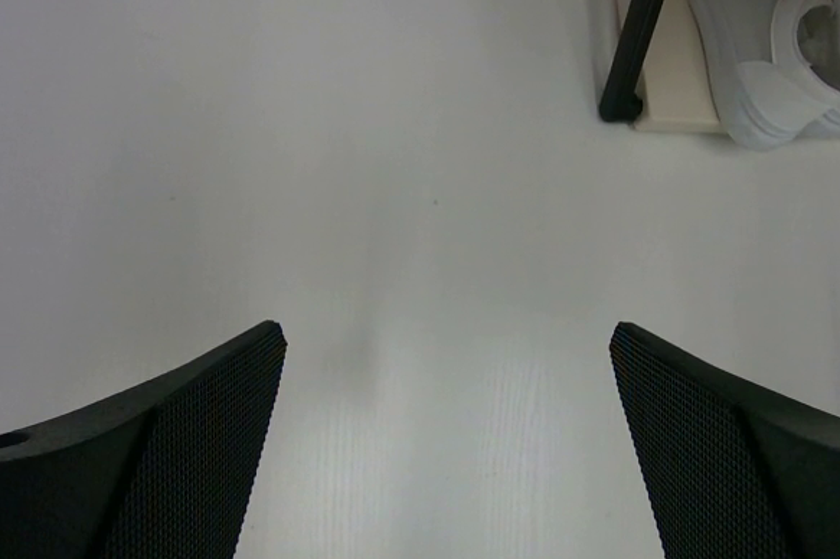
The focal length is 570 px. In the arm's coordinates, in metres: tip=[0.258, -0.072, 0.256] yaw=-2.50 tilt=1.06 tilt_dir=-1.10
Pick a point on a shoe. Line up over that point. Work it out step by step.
Shoe: pixel (767, 2)
Spot straight below the gripper: (347, 350)
Offset right in the image ≈ 0.294 m
Offset up in the image ≈ 0.257 m
Image right, in the arm's axes = (cos(yaw), sin(yaw)) = (cos(-2.50), sin(-2.50)) = (-0.801, -0.598)
Image up, in the arm's axes = (-sin(yaw), cos(yaw)) = (0.598, -0.801)
Move = offset right × image right + offset up × image up = 0.294 × (-0.801, -0.598) + 0.257 × (0.598, -0.801) = (-0.082, -0.382) m
New position = tip + move = (0.258, -0.072) + (-0.082, -0.382) = (0.176, -0.454) m
Length of the move = √((-0.082)² + (-0.382)²) = 0.391 m
Lined up already (within 0.02 m)? 0.391 ≥ 0.02, so no
